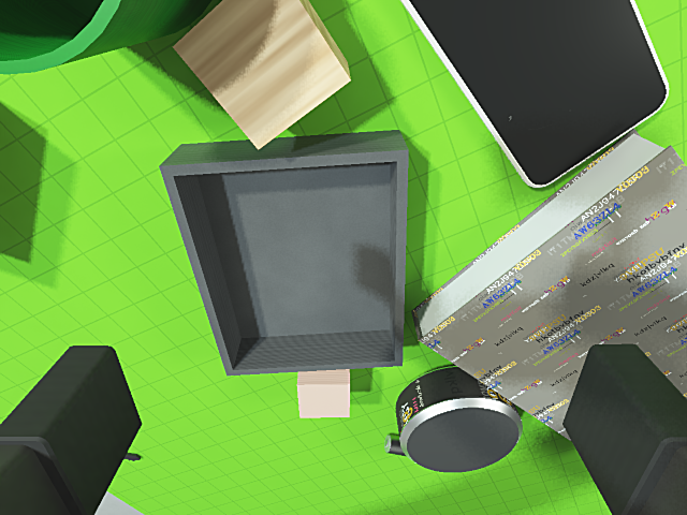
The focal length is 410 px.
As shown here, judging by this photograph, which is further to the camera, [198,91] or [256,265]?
[256,265]

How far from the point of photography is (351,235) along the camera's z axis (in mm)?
227

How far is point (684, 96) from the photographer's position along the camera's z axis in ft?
0.630

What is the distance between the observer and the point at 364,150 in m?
0.175

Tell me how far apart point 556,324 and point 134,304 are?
253mm

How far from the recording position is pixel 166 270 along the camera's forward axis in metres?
0.241

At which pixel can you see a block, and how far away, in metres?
[324,394], 0.255 metres

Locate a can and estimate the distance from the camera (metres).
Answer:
(455, 422), 0.269 metres

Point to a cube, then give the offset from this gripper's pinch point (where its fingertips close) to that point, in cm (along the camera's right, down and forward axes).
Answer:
[264, 62], offset (-2.9, -9.8, 4.6)

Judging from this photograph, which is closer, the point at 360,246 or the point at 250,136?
the point at 250,136

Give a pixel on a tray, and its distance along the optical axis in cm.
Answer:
[297, 248], 23.1 cm

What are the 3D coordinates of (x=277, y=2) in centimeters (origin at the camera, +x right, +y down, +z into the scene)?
(-2.1, -8.2, 13.2)

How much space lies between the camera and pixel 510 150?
0.196 m

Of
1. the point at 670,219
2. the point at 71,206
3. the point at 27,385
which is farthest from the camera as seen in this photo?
the point at 27,385

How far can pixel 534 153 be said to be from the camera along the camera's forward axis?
7.77 inches

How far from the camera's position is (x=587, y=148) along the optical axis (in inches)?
7.74

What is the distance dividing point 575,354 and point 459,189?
0.128 m

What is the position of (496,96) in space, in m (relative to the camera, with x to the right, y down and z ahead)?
(0.068, -0.072, 0.182)

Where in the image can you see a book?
(574,283)

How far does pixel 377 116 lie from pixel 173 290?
0.518 feet

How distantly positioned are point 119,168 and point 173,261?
58mm

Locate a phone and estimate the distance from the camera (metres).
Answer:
(547, 74), 0.178 metres

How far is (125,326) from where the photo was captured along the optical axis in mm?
265
